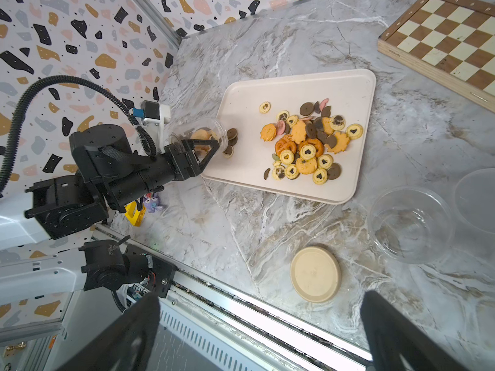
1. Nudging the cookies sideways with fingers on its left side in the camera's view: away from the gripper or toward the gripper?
Away from the gripper.
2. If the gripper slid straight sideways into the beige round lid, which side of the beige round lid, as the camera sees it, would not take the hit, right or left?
Right.
